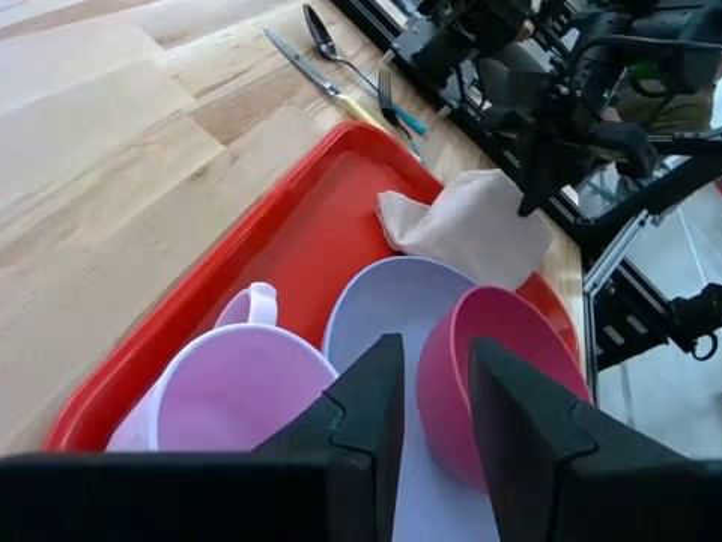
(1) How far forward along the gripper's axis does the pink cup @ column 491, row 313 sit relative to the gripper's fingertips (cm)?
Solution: 24.7 cm
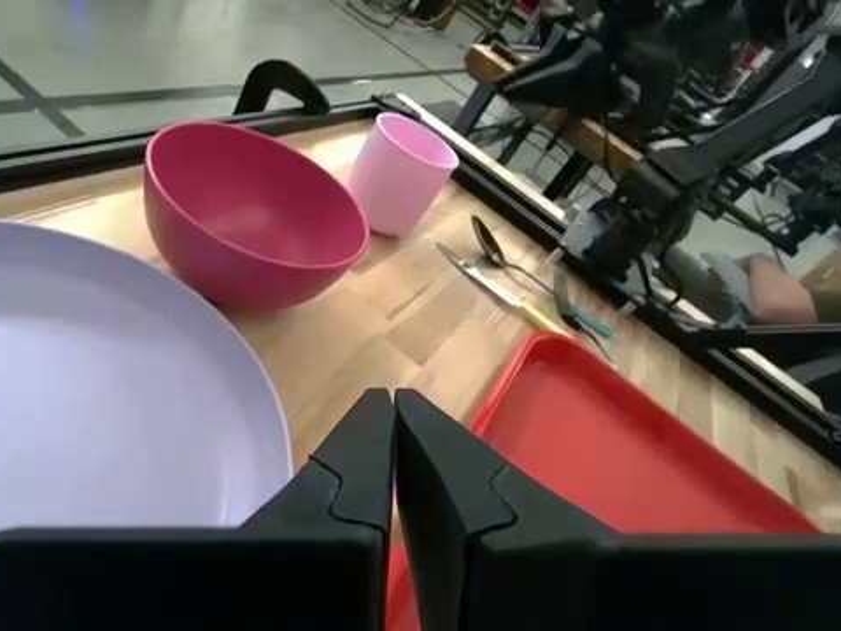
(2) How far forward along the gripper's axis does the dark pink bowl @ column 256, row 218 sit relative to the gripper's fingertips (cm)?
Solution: 33.5 cm
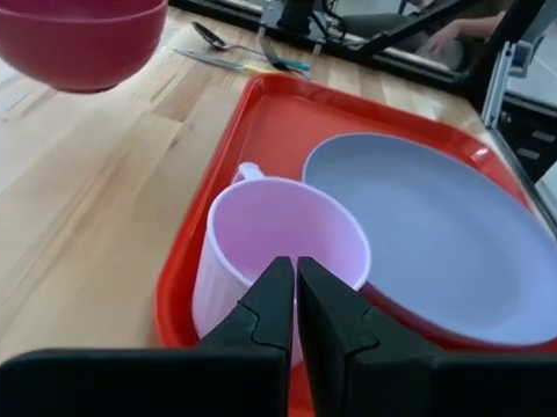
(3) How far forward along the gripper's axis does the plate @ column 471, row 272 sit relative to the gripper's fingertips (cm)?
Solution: 20.4 cm
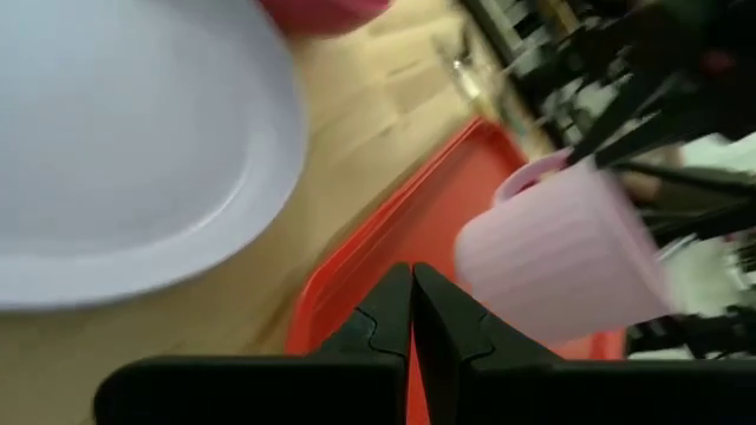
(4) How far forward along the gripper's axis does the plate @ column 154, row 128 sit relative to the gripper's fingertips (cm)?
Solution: 12.9 cm
